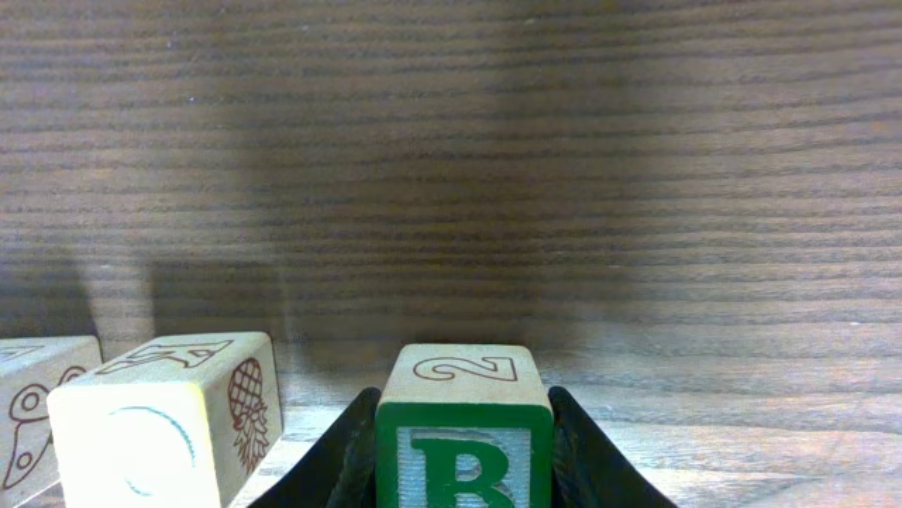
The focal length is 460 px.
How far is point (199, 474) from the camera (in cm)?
8.5
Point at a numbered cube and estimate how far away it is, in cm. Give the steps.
Pixel: (465, 416)
Opposite edges: (377, 426), (551, 426)
Span in the image = 551 - 377 = 174 px
Real span: about 2.9 cm
Depth = focal length * real span / span in the image = 460 * 2.9 / 174 = 7.7 cm
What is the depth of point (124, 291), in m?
0.111
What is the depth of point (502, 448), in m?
0.076
